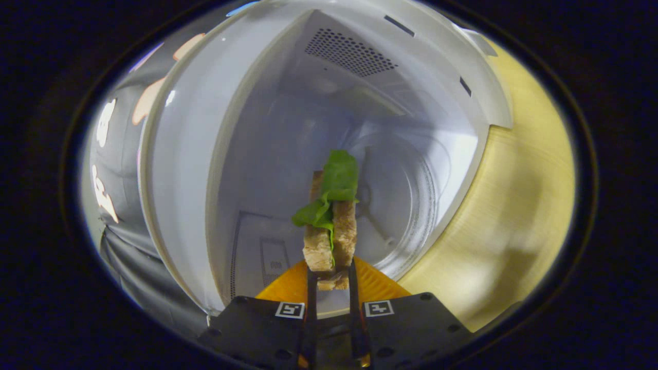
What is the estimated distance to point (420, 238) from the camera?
0.142m

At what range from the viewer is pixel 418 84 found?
91mm

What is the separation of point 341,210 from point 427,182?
4.10 inches

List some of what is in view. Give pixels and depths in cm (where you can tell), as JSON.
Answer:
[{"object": "microwave", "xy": [267, 118]}, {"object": "sandwich", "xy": [329, 226], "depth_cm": 10.3}]

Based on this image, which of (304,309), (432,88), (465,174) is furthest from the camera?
(465,174)

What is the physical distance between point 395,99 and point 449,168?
9.6 cm

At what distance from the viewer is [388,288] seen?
81mm

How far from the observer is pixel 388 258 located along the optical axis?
0.530ft

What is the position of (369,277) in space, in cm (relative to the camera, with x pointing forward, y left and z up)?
(9.6, -2.7, -7.0)

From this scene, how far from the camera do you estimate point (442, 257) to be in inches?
5.83

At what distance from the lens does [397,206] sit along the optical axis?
0.173m

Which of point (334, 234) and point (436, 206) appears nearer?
point (334, 234)

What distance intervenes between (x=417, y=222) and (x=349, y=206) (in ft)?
0.284

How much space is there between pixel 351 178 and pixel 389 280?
9.0cm

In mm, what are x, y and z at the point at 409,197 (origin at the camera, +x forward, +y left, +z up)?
(163, -86, -10)

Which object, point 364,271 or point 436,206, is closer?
point 364,271

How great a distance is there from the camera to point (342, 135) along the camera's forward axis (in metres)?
0.271

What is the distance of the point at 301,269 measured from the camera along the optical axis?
0.109m
